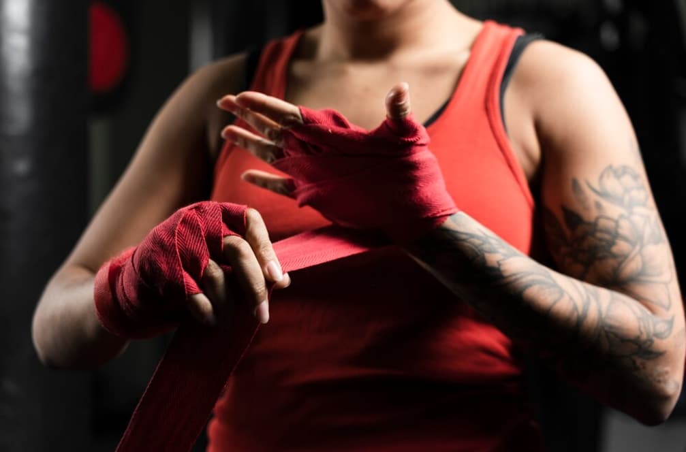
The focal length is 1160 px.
What's the depth of the red hand wrap @ (366,174) in this frame in centimetres?
90.1

width of the red hand wrap @ (366,174) in centimetres?
9.0

